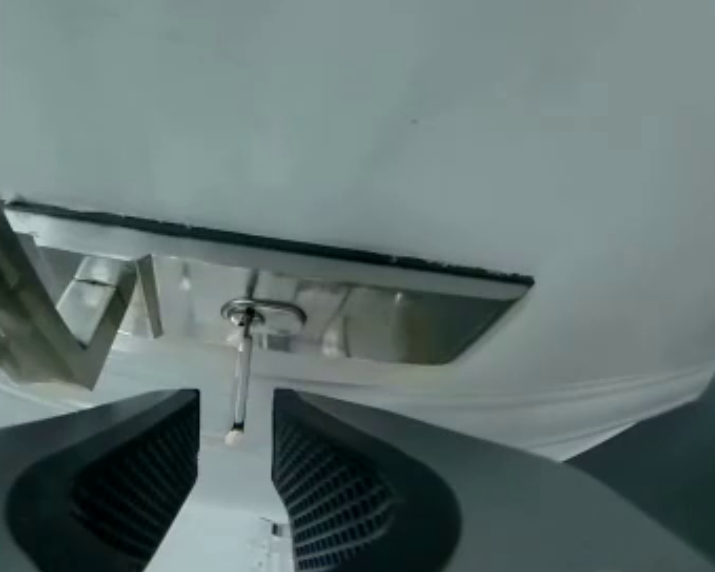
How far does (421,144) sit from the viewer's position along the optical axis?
99 mm

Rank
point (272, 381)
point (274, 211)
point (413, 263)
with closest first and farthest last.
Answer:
point (274, 211) → point (413, 263) → point (272, 381)

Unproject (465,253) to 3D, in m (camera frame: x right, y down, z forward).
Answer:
(0.047, -0.013, 0.142)

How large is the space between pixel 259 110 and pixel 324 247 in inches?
2.39

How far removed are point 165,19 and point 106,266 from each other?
0.102 metres

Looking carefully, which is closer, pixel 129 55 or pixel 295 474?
pixel 129 55

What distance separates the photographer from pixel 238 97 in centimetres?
7.7

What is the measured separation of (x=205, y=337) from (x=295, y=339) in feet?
0.162

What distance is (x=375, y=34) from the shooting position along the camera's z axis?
72 millimetres

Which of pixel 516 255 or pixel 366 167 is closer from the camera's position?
pixel 366 167

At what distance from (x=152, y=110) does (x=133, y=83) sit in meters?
0.010

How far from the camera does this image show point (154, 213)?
102 millimetres

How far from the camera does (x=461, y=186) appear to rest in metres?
0.115

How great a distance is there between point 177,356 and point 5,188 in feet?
0.445

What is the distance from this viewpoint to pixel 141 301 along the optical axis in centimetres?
12.8

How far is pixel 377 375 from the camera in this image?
209mm

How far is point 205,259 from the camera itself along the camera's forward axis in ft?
0.375

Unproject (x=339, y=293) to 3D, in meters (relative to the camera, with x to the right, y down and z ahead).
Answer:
(-0.008, 0.003, 0.143)

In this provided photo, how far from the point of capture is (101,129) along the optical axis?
0.072 m

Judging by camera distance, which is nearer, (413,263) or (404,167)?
(404,167)

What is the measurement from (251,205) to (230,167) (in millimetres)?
17

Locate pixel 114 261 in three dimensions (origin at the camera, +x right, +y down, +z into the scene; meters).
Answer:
(-0.099, -0.008, 0.105)

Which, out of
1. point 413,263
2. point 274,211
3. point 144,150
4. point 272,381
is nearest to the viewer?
point 144,150
